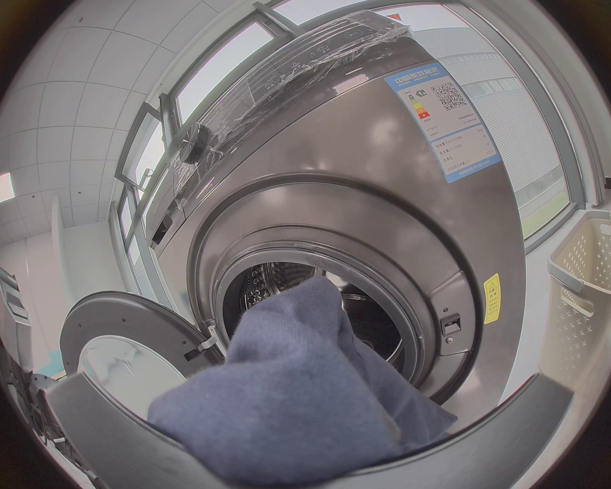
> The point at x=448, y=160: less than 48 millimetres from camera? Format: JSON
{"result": false}
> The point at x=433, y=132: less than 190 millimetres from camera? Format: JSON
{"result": true}
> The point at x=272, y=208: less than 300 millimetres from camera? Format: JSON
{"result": true}
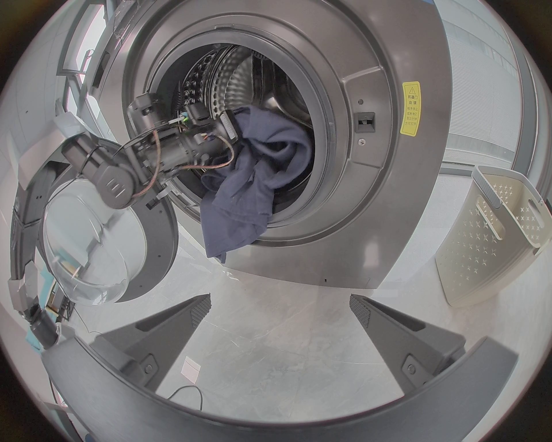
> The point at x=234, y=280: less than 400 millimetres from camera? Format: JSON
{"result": false}
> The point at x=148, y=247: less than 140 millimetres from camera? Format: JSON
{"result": false}
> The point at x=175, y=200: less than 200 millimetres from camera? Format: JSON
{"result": false}
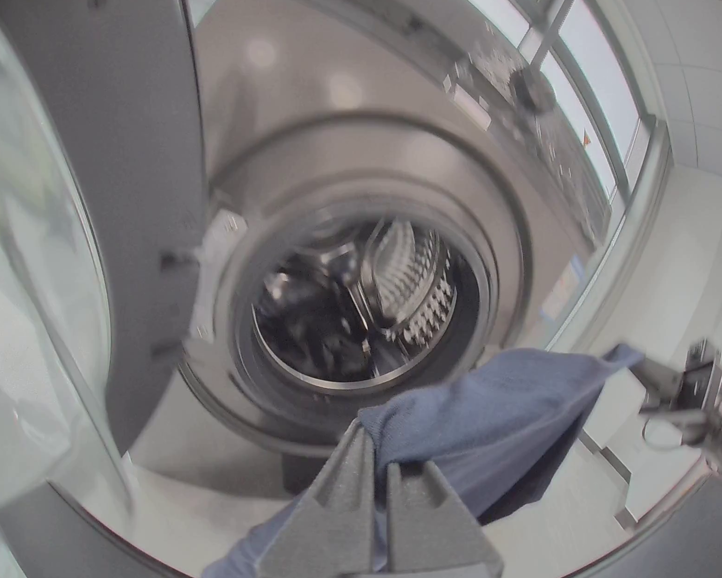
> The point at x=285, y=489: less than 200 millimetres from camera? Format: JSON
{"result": false}
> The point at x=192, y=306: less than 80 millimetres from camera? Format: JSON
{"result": false}
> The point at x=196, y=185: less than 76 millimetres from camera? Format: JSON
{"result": false}
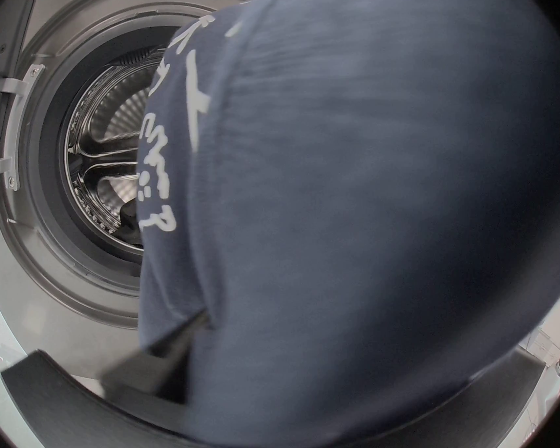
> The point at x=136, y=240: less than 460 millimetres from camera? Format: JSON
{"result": true}
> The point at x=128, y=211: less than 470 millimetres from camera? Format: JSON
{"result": true}
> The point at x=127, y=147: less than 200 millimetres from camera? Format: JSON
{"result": false}
